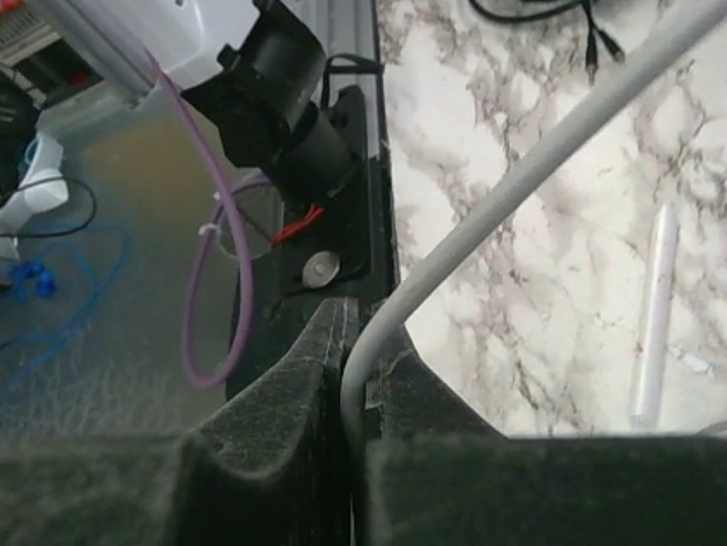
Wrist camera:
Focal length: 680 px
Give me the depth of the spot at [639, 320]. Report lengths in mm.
352 mm.
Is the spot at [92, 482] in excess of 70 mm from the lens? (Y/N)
N.
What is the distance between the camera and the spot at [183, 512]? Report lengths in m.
0.038 m.
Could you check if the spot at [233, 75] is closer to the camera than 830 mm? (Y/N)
Y.
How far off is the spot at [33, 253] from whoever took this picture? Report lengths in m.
0.698 m.
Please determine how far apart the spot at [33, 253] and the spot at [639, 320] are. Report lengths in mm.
593 mm.
